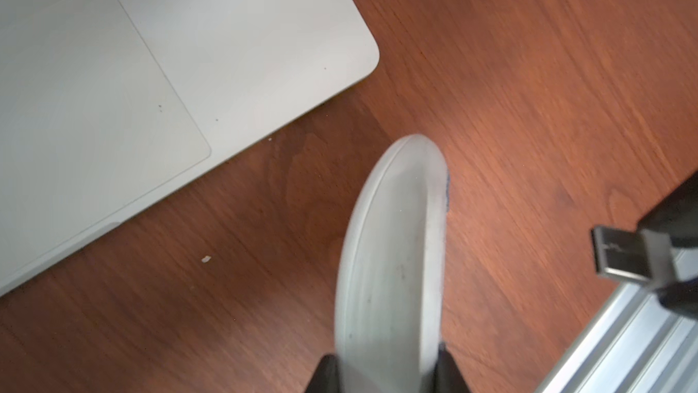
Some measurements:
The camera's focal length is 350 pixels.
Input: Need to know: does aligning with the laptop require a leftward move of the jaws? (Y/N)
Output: Y.
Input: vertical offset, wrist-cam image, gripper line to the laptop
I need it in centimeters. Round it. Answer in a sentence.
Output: For the arm to point straight at the laptop, its up/down shift in the gripper's own frame is 8 centimeters up.
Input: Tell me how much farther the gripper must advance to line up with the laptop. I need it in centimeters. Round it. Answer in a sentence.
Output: The axial distance from the jaws to the laptop is 9 centimeters.
